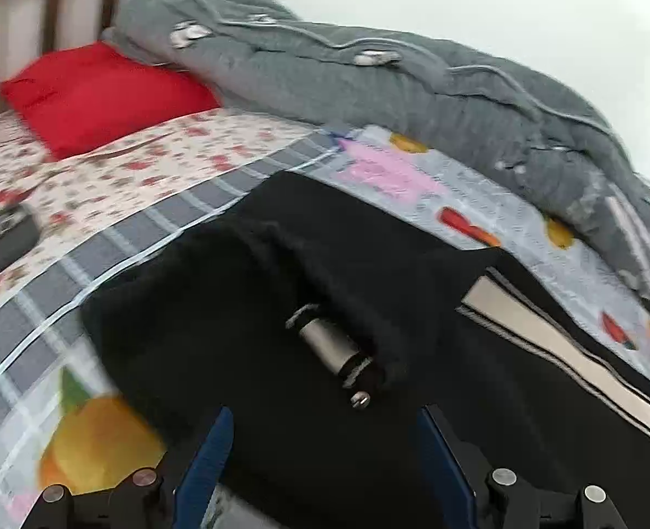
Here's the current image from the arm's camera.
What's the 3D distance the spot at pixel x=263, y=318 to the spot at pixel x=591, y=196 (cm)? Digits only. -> 45.8
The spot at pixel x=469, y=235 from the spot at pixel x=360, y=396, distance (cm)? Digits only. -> 26.1
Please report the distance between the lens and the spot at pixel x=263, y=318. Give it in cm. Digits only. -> 15.3
